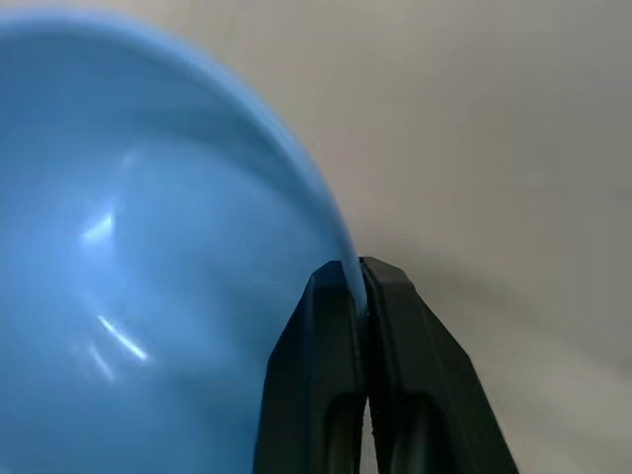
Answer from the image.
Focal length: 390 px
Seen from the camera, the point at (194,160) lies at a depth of 11.4 cm.
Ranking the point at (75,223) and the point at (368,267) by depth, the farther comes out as the point at (75,223).
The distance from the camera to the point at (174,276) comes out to 13.0 cm.
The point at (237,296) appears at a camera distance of 12.2 cm.
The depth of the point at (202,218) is 11.9 cm.
